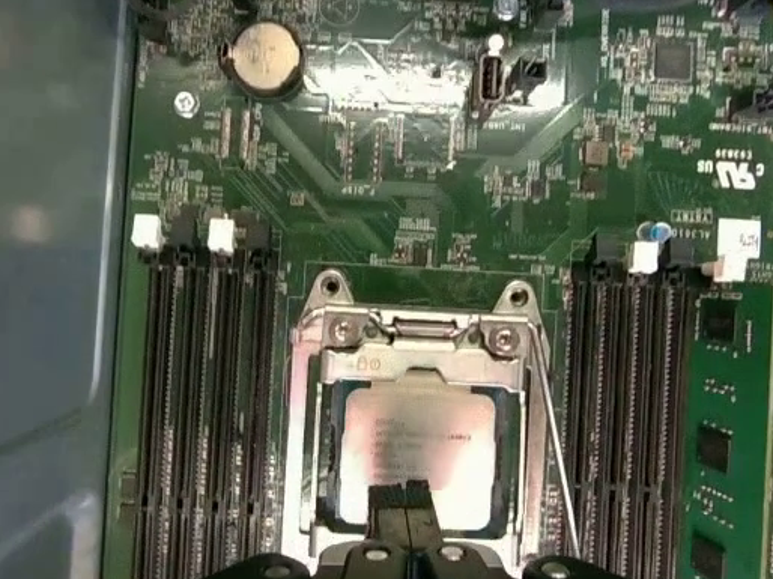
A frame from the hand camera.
Operator: Can you estimate how wide the chip located at [672, 54] actually is? Round it.
Robot: about 0.01 m
Operator: Estimate the camera's range to the chip located at [672, 54]. Round it.
Robot: about 0.18 m
